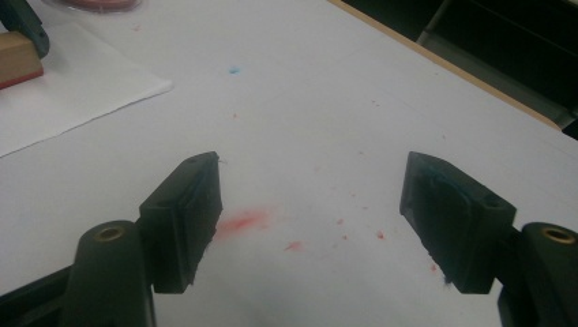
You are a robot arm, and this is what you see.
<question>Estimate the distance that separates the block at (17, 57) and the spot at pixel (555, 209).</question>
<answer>Around 0.422 m, point to point.</answer>
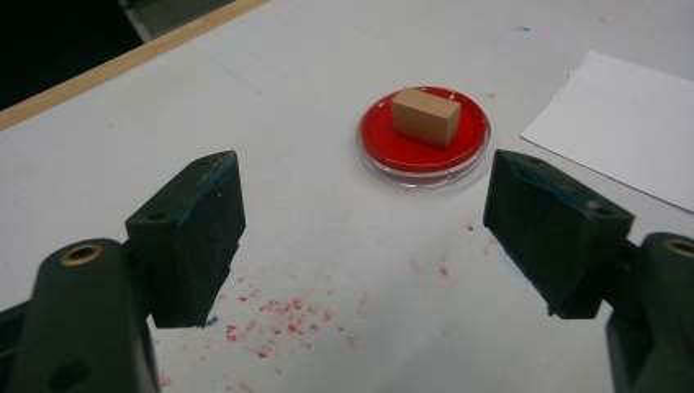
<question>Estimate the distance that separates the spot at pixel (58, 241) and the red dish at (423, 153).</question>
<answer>Around 0.232 m, point to point.</answer>
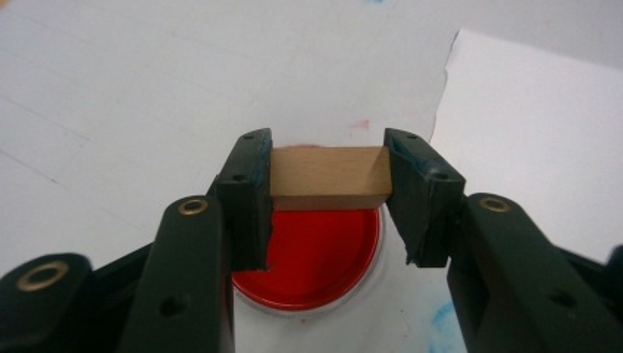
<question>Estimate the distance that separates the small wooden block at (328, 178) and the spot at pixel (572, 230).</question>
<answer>Around 0.127 m, point to point.</answer>
